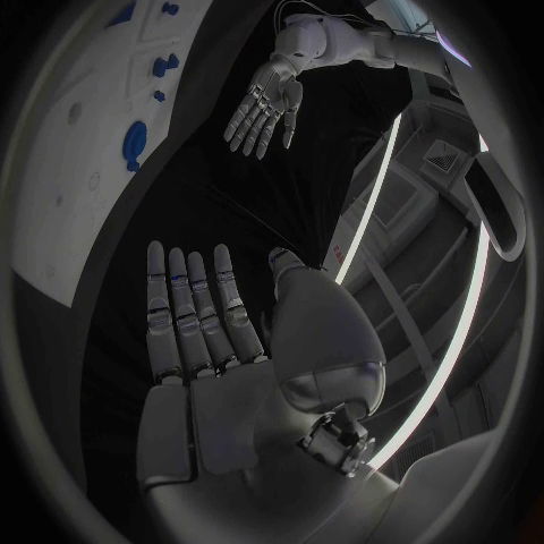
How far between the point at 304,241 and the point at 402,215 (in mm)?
1654

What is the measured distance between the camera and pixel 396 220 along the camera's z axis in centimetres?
159.8

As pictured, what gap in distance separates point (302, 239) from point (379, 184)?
3.822 ft

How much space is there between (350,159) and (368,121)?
1.059 ft

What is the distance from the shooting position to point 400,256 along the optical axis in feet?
5.212

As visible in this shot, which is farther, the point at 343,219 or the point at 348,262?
the point at 343,219

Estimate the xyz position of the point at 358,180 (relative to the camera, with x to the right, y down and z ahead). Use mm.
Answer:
(1681, -1344, 2342)

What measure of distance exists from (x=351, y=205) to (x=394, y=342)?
77.65 inches

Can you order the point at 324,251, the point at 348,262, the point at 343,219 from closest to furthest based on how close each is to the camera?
the point at 324,251 → the point at 348,262 → the point at 343,219

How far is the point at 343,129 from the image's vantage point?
0.848m

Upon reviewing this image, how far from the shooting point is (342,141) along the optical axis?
89.3cm

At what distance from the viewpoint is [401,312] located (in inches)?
48.29

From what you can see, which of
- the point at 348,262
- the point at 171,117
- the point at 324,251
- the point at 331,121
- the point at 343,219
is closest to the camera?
the point at 171,117

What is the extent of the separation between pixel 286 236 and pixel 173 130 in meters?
0.800

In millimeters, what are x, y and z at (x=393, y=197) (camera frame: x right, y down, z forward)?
(1803, -846, 1647)

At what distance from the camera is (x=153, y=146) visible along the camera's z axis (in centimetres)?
28.2

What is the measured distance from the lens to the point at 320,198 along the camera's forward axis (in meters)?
1.003

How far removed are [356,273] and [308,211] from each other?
56.14 inches

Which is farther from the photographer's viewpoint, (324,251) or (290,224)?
(324,251)

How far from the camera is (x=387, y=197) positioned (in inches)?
68.68

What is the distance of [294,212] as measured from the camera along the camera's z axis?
0.973m

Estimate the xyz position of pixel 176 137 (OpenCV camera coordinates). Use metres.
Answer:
(-0.310, -0.364, 0.385)

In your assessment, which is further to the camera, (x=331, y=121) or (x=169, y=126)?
(x=331, y=121)
